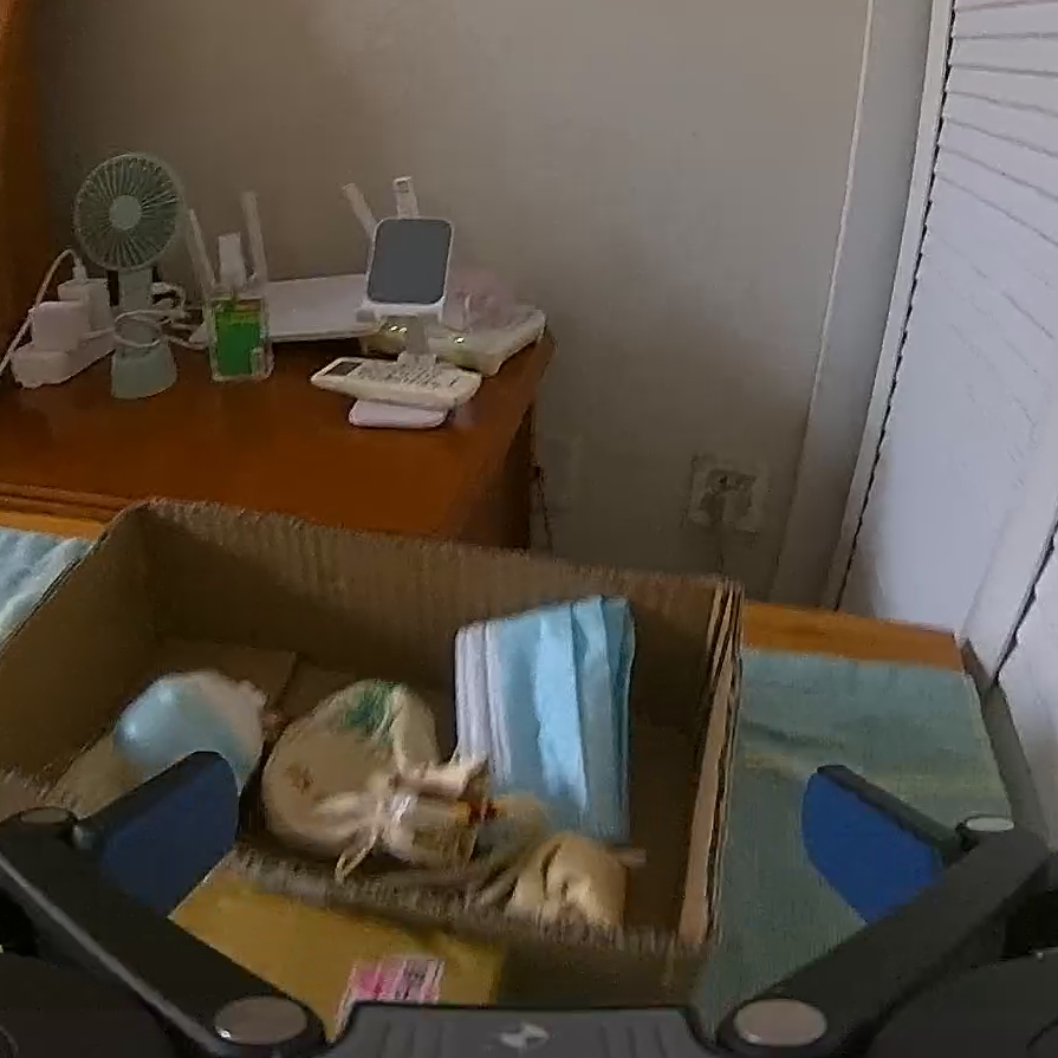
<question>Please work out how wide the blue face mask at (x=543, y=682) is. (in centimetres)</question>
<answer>About 5.3 cm, judging by the image.</answer>
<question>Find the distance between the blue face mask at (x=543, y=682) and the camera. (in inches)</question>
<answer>The blue face mask at (x=543, y=682) sits about 10.7 in away.</answer>
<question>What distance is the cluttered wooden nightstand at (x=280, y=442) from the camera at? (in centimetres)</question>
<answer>Its depth is about 63.6 cm.</answer>
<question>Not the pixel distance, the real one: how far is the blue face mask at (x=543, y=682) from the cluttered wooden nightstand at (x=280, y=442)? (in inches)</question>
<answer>16.8 in</answer>
